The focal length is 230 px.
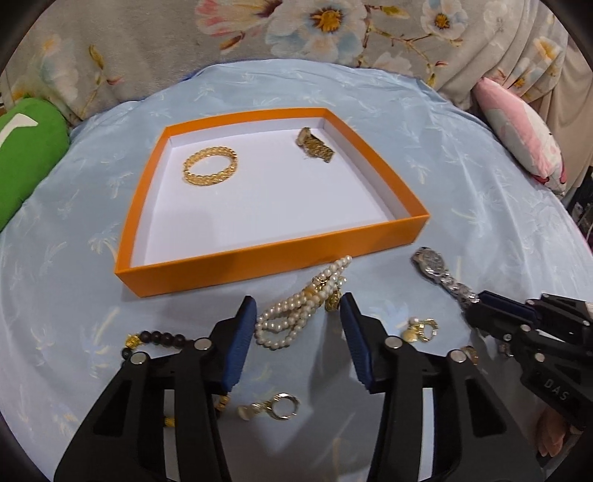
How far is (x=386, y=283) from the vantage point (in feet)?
0.47

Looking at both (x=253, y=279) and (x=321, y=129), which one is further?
(x=321, y=129)

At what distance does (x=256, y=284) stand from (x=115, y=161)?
0.920 ft

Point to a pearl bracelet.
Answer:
(300,308)

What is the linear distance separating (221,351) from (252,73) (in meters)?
0.44

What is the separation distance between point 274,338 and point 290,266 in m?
0.04

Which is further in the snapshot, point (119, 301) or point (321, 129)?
point (321, 129)

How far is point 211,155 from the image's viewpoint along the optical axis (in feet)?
0.73

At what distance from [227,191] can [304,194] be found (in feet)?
0.22

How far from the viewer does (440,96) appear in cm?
45.8

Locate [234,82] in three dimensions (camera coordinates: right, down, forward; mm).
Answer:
(-111, -285, 326)

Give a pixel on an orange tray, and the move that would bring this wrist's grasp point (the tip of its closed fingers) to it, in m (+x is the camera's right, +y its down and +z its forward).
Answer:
[267, 256], offset (-0.016, -0.026, -0.007)

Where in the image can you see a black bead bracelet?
[156, 338]

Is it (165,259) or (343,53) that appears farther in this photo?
(343,53)

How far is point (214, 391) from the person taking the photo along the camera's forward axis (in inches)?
2.47

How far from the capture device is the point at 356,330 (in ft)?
0.29

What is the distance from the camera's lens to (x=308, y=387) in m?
0.10

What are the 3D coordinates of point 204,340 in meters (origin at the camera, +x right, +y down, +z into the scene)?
(-0.035, 0.038, 0.076)

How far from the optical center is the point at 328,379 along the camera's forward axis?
104 mm

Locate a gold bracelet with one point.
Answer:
(210, 169)

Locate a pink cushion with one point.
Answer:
(519,130)

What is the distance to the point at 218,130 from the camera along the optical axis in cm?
24.2
